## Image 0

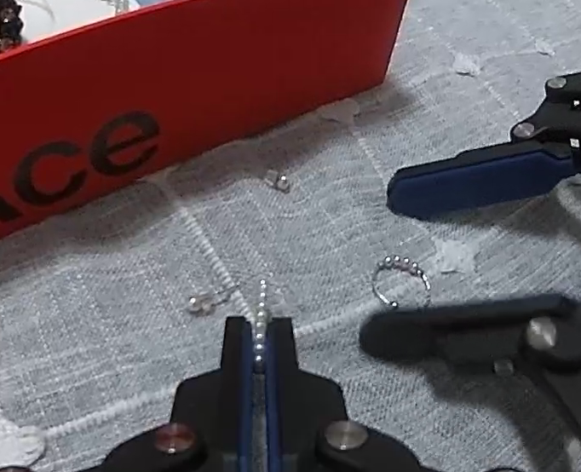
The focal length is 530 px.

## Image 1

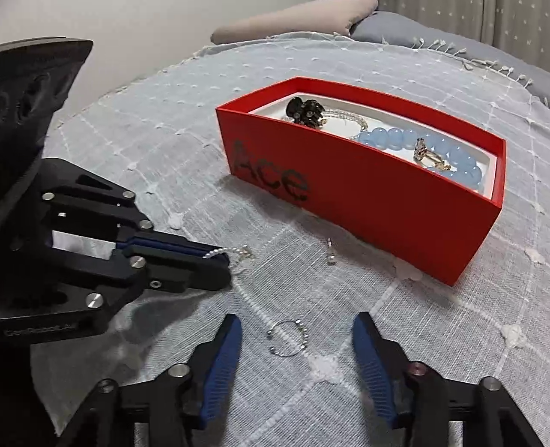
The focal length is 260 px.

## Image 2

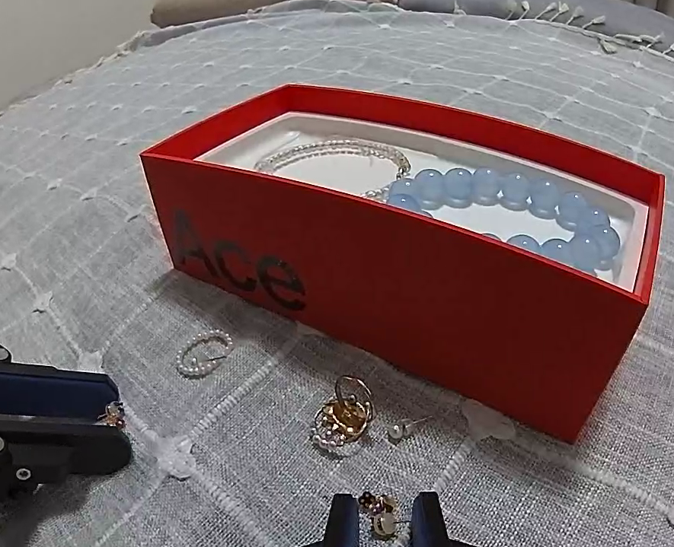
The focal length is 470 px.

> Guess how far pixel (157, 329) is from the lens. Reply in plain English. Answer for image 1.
I'd say 122 millimeters.
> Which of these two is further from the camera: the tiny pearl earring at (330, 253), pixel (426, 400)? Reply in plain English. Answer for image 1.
The tiny pearl earring at (330, 253) sits farther back.
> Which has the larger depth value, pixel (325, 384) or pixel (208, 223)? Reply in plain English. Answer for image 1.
Pixel (208, 223) lies farther out.
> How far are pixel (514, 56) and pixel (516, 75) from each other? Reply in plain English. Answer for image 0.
I get 17 millimeters.
